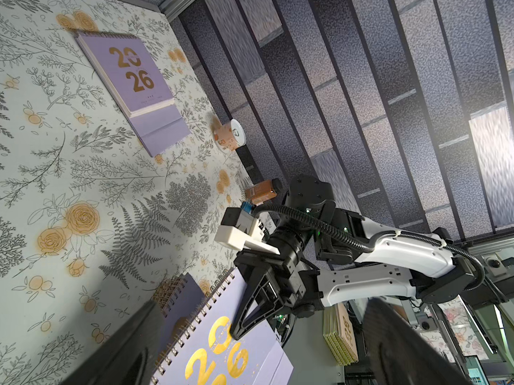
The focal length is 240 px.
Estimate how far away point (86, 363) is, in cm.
6.3
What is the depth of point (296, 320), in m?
0.717
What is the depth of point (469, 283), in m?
0.443
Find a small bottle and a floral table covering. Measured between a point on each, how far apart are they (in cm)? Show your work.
Small bottle: pixel (267, 189), depth: about 68.7 cm
Floral table covering: pixel (59, 221), depth: about 28.3 cm
Offset in the image plane: about 26.0 cm
Depth offset = 68.7 - 28.3 = 40.4 cm
Straight-line distance = sqrt(offset in the image plane^2 + depth offset^2) = sqrt(26.0^2 + 40.4^2) = 48.0 cm
